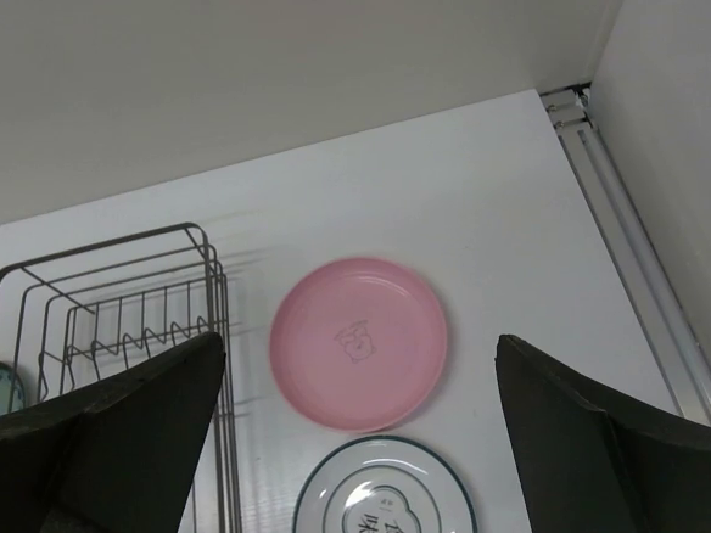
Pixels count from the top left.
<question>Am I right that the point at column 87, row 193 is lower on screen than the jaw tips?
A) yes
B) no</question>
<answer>B)</answer>
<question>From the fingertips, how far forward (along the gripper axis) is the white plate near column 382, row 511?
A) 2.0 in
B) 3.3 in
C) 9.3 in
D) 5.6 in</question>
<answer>A)</answer>
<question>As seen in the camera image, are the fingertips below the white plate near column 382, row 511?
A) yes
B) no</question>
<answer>B)</answer>
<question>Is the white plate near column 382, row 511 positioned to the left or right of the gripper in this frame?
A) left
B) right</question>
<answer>B)</answer>
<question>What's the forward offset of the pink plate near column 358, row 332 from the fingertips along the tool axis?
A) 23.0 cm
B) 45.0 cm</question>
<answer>A)</answer>
